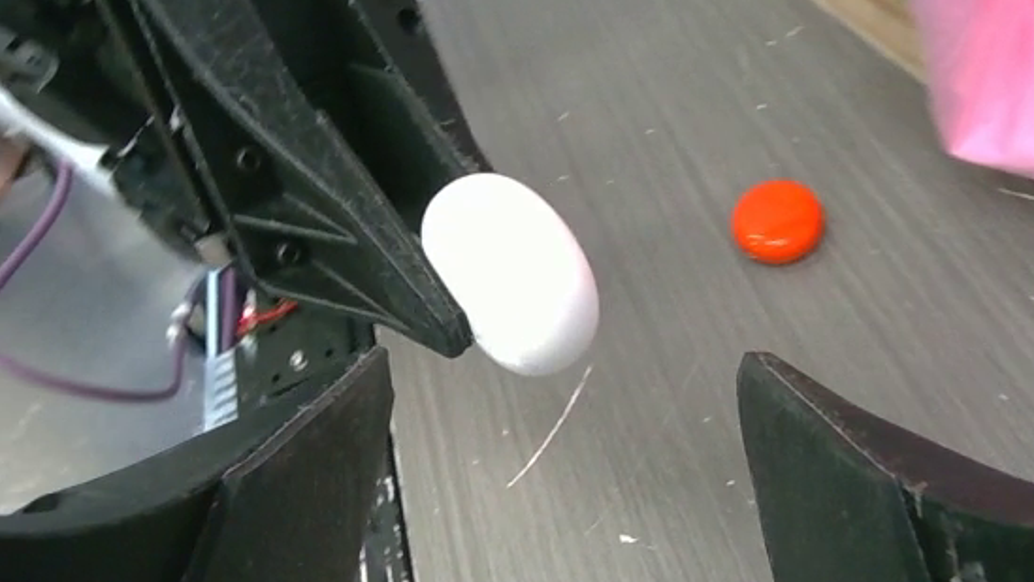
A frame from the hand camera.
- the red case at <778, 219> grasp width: 50 millimetres
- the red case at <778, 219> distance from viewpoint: 401 millimetres
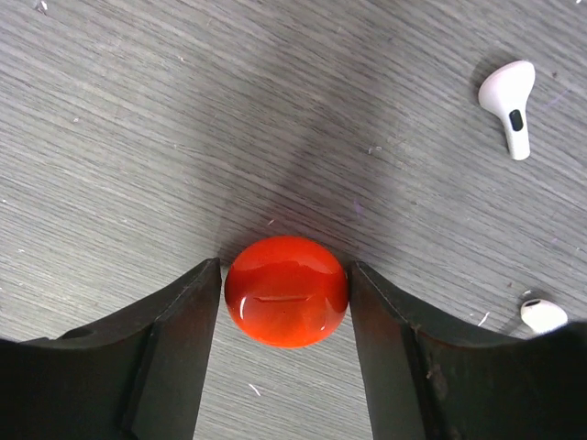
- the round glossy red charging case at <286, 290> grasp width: 47 millimetres
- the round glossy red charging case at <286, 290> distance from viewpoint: 130 millimetres
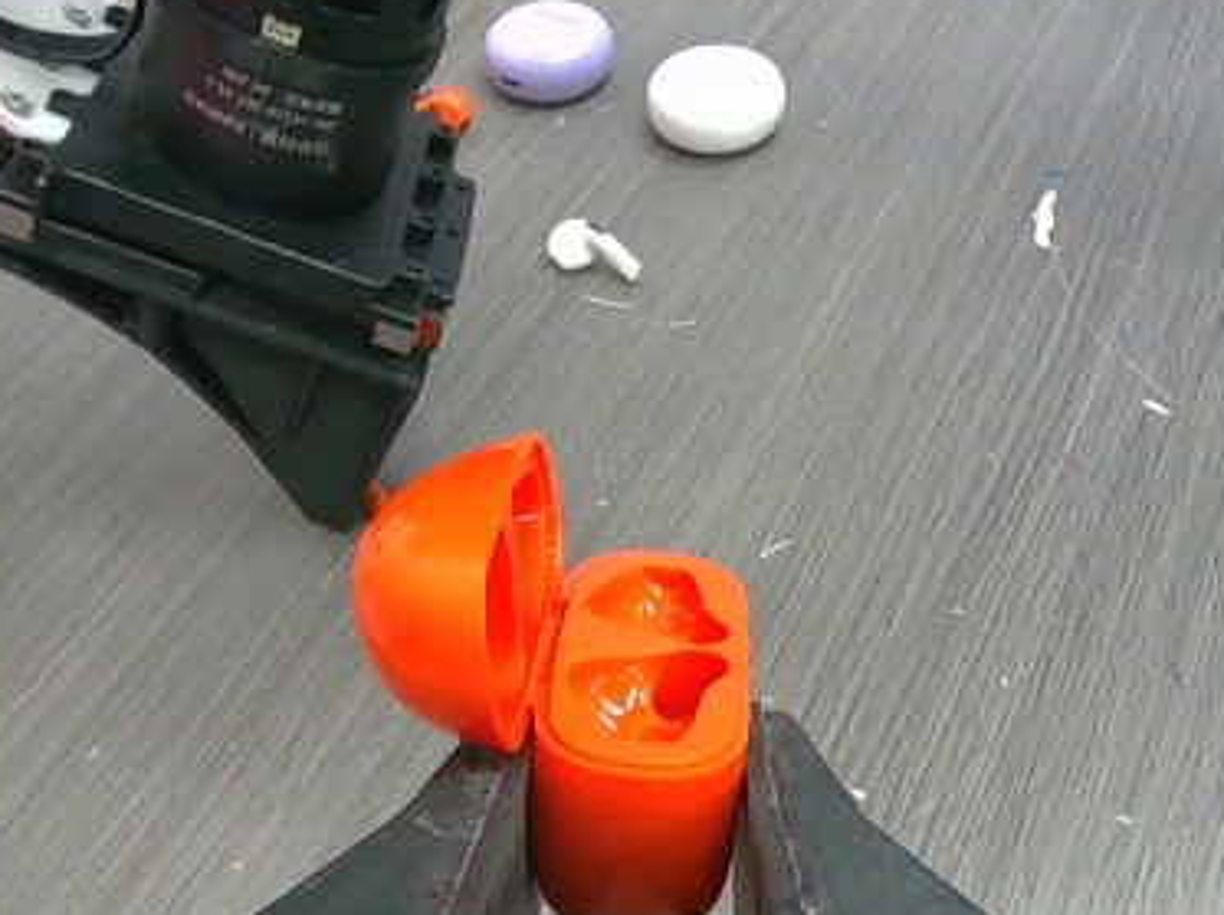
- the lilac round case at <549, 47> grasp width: 49 millimetres
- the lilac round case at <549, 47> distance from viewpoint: 472 millimetres
